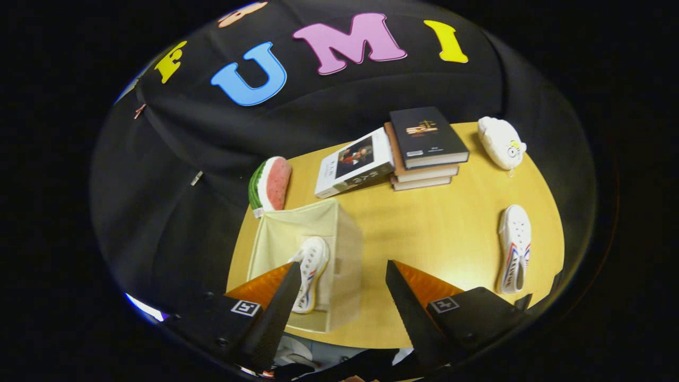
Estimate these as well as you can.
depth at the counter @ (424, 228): 0.394 m
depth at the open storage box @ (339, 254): 0.282 m
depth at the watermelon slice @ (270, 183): 0.560 m
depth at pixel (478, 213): 0.349 m
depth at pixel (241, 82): 0.471 m
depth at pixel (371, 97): 0.611 m
